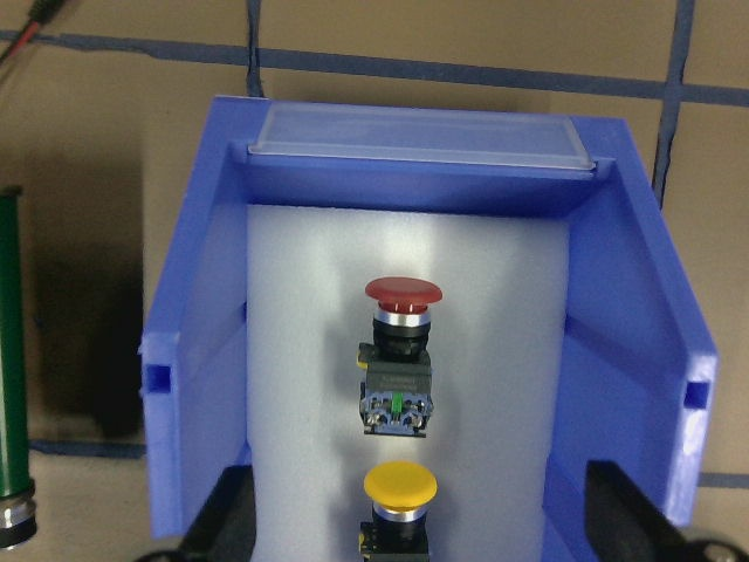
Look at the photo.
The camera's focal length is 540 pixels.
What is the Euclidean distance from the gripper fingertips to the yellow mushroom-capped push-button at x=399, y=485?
roughly 14 centimetres
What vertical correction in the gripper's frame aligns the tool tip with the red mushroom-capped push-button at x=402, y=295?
up 4 centimetres
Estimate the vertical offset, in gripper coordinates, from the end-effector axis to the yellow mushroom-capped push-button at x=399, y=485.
down 6 centimetres
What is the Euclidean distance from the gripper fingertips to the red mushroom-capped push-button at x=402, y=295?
roughly 11 centimetres
